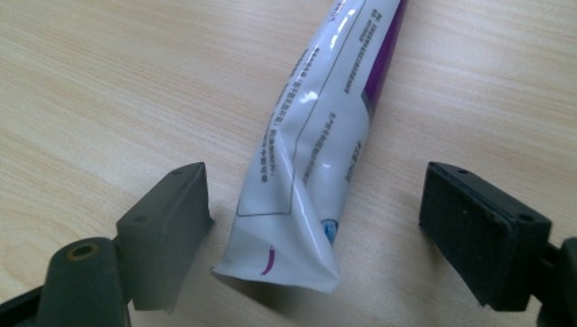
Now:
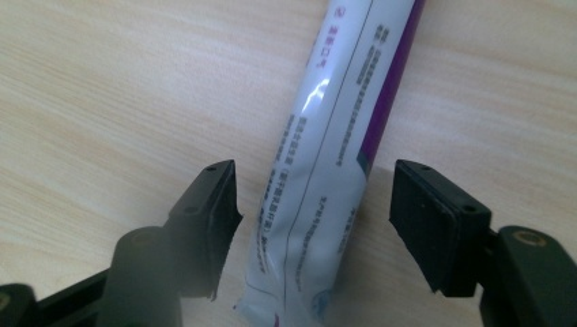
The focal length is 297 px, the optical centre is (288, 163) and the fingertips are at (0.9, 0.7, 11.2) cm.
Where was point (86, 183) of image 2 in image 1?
[74, 137]
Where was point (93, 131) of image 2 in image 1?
[99, 93]
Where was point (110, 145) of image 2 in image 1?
[113, 105]
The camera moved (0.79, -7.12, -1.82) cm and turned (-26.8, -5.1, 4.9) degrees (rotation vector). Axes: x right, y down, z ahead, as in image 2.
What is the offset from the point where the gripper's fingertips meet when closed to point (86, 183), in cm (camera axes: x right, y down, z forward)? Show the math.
Same point in image 1: (74, 137)
Lens distortion: small
Corrected for the turn = (74, 137) rotated by (26.8, 5.1, -4.9) degrees = (77, 7)
Parallax in y = 7 - 183 = -176 px
Pixels from centre = 7 - 163 = -156 px
Depth = (focal length · move down - pixels from centre · move ahead) / parallax = (297 · (-7.12) - (-156) · (-1.82)) / (-176) = (-2114.64 - 283.92) / (-176) = -2398.56 / (-176) = 13.6 cm
Right of the camera = (x - centre x) · depth / focal length = (86 - 288) · 13.6 / 297 = -9.2 cm
Down from the camera = (y - centre y) · depth / focal length = (183 - 163) · 13.6 / 297 = 0.9 cm
From the fingertips = (right, down, depth) - fingertips = (-9.2, 0.9, 13.6) - (0.9, 0.7, 11.2) = (-10.1, 0.2, 2.4) cm
Would the fingertips close on that exact spot? no
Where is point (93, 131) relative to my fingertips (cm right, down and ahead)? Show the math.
Same point in image 1: (99, 93)
Lens distortion: small
Corrected for the turn = (99, 93) rotated by (26.8, 5.1, -4.9) degrees = (82, -55)
Parallax in y = -55 - 131 = -186 px
Pixels from centre = -55 - 163 = -218 px
Depth = (focal length · move down - pixels from centre · move ahead) / parallax = (297 · (-7.12) - (-218) · (-1.82)) / (-186) = (-2114.64 - 396.76) / (-186) = -2511.4 / (-186) = 13.5 cm
Right of the camera = (x - centre x) · depth / focal length = (93 - 288) · 13.5 / 297 = -8.9 cm
Down from the camera = (y - centre y) · depth / focal length = (131 - 163) · 13.5 / 297 = -1.5 cm
From the fingertips = (right, down, depth) - fingertips = (-8.9, -1.5, 13.5) - (0.9, 0.7, 11.2) = (-9.8, -2.2, 2.3) cm
Would the fingertips close on that exact spot? no
